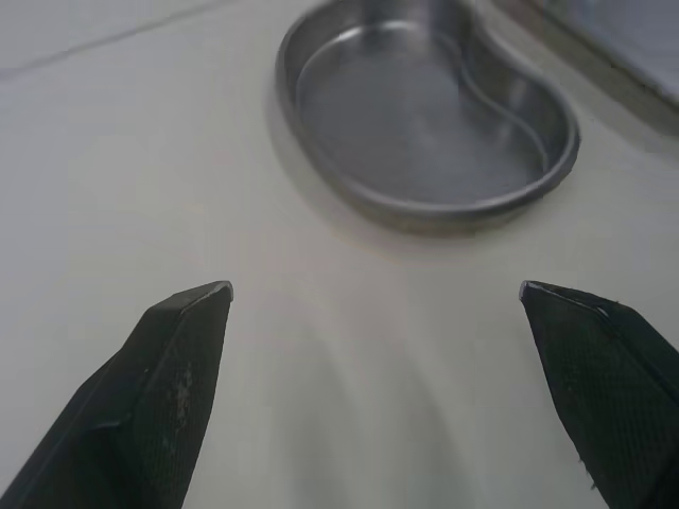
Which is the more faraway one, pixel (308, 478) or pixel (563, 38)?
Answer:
pixel (563, 38)
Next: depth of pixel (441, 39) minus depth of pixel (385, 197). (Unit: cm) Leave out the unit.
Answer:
7.4
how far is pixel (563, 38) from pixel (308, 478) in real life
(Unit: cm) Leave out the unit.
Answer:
25.9
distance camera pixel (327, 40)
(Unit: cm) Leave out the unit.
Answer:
24.8
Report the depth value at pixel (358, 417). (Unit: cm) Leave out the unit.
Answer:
14.2
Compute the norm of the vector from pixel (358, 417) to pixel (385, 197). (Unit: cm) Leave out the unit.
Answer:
8.3
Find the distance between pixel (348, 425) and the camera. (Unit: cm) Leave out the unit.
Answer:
14.0
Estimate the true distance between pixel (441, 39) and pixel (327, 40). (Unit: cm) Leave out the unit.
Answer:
6.7
